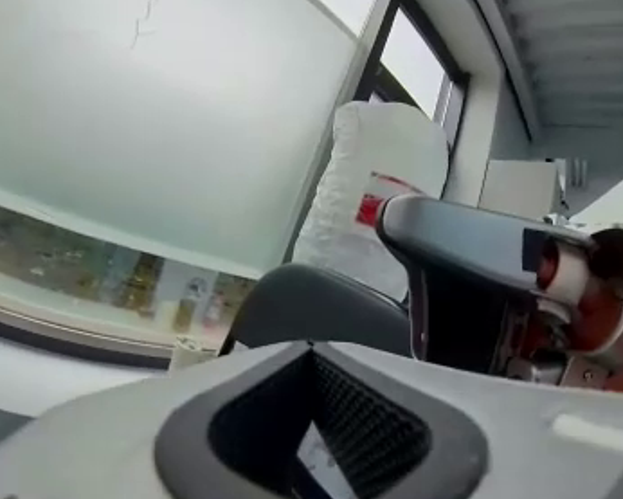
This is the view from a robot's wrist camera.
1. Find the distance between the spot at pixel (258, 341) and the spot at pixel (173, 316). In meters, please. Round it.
0.74 meters
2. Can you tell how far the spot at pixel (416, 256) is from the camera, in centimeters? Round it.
13 centimeters
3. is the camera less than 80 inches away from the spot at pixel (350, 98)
Yes
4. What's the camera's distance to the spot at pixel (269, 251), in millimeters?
1089 millimeters
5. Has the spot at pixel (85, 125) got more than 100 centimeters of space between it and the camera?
No
